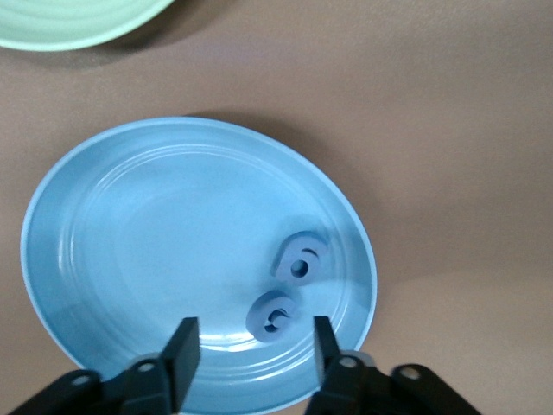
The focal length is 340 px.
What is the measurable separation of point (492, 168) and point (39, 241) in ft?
0.826

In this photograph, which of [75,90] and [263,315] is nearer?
[75,90]

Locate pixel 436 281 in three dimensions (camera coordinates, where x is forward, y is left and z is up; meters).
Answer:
(0.211, -0.100, -0.046)

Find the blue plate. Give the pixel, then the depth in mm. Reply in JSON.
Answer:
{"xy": [130, 252], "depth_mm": 204}

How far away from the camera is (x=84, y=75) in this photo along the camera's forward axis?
6.75 inches

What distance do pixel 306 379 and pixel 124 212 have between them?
154mm

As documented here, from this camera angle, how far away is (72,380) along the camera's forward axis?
102 mm

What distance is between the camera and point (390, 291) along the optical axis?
0.705 feet

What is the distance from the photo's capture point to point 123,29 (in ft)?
0.449

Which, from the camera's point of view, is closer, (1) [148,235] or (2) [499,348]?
(1) [148,235]

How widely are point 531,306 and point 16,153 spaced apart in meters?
0.329

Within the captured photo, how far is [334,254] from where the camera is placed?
19.5 centimetres

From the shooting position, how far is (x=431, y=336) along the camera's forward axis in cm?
22.8

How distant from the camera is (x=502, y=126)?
174 millimetres

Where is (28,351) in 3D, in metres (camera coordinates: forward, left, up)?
(0.247, 0.186, -0.106)

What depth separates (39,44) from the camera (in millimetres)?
141

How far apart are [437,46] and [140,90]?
151mm

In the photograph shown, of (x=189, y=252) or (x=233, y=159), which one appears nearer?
(x=233, y=159)
